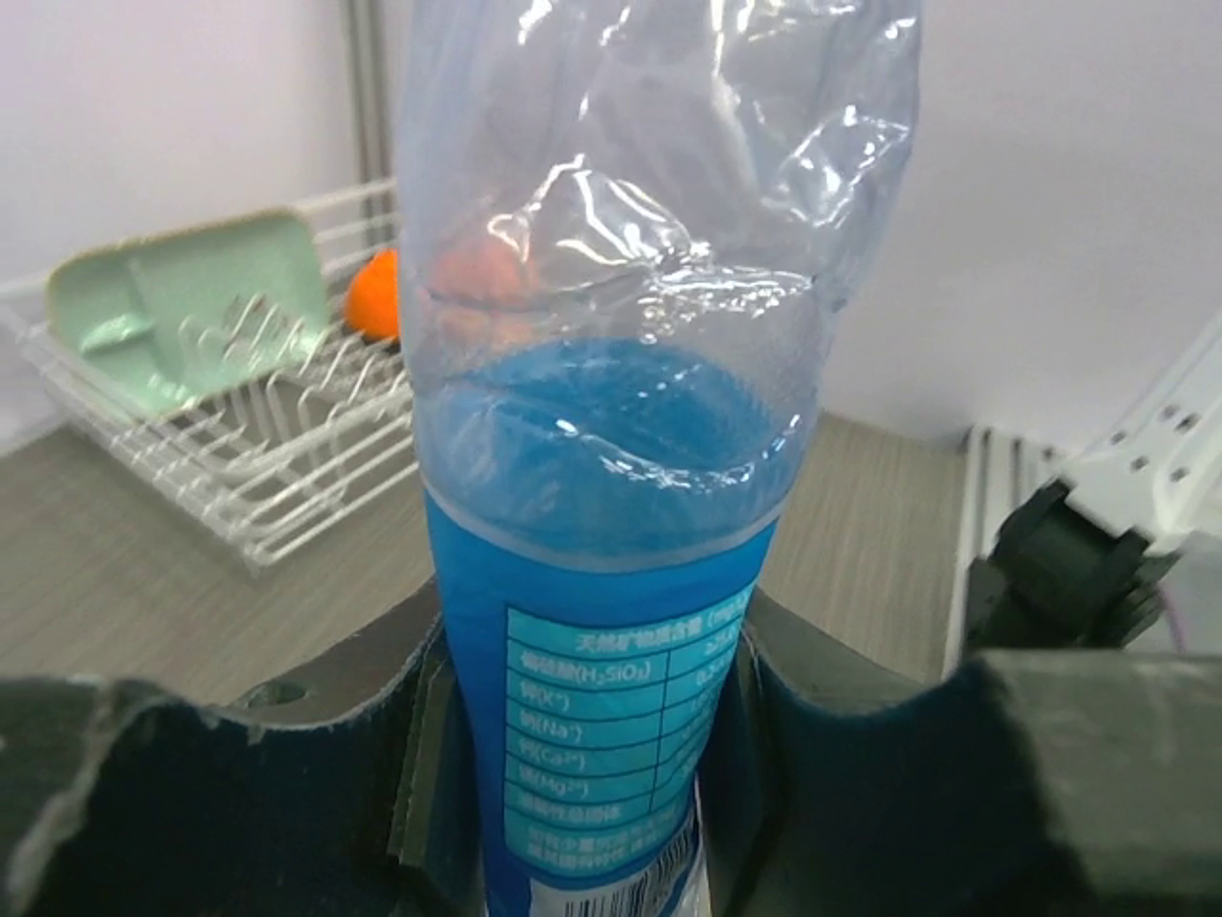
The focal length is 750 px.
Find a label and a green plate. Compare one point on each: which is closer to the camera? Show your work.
Label: at (608, 707), depth ≈ 8.2 cm
Green plate: at (146, 310), depth ≈ 57.7 cm
Comparison: 8.2 < 57.7
Closer to the camera: label
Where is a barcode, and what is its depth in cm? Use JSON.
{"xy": [652, 889], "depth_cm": 9.9}
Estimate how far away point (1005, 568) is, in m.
0.45
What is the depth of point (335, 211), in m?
0.85
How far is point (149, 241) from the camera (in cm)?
55.9
